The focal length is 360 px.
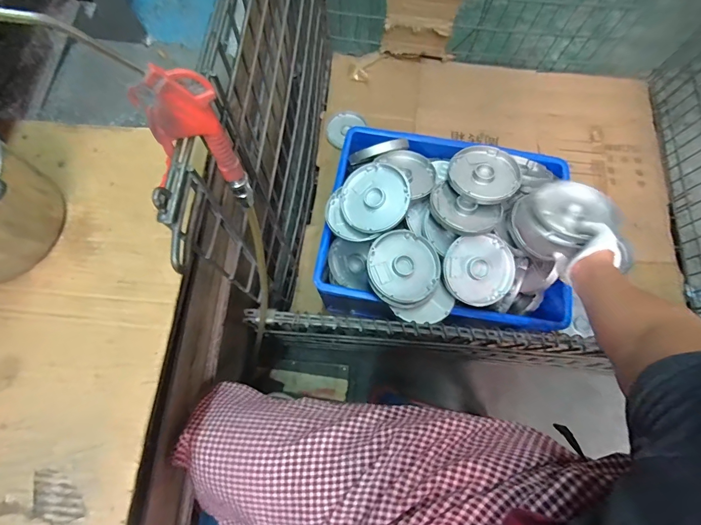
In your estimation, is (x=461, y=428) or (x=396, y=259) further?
(x=396, y=259)

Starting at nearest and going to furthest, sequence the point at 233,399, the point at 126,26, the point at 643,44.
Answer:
the point at 233,399 < the point at 126,26 < the point at 643,44

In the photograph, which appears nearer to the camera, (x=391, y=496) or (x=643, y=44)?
(x=391, y=496)

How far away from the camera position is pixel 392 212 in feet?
2.258

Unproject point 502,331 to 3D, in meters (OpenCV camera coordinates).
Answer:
(0.276, 0.126, 0.648)

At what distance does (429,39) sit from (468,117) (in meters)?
0.274

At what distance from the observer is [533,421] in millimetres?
1034

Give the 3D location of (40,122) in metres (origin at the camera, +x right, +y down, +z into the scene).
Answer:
(-0.357, -0.161, 0.412)

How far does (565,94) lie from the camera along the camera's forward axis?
1171 millimetres

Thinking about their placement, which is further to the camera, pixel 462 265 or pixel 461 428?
pixel 462 265

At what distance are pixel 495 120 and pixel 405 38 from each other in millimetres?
395

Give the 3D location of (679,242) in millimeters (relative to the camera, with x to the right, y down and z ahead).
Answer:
(1013, -61, 1097)

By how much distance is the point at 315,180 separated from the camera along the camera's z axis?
3.758ft

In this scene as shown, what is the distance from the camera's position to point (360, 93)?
1.224 m

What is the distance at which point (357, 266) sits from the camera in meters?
0.762

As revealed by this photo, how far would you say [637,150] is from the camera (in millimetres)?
1160

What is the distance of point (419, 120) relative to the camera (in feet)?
3.958

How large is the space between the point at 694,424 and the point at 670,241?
1.251 meters

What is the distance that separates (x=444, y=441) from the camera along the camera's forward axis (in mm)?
381

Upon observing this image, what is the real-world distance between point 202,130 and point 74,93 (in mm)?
257

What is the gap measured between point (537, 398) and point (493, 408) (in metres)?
0.137

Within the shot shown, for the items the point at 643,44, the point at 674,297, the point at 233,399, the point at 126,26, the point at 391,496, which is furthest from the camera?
the point at 643,44

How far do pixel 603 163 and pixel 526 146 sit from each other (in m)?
0.253
